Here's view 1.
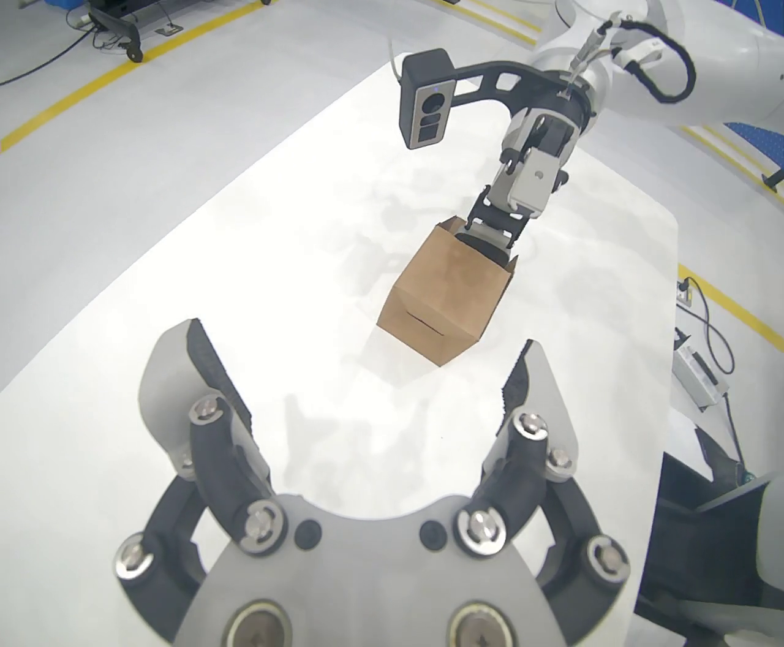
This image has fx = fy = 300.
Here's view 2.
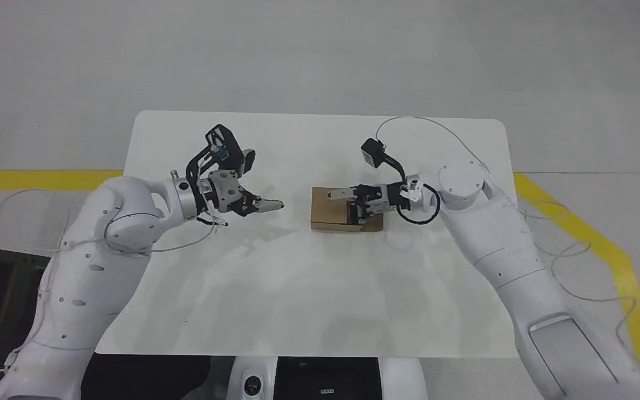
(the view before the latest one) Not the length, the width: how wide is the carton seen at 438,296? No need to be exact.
Measured across, the carton seen at 438,296 comes to 3 in.

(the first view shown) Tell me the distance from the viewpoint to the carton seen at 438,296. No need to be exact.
The carton seen at 438,296 has a depth from the camera of 9 in.

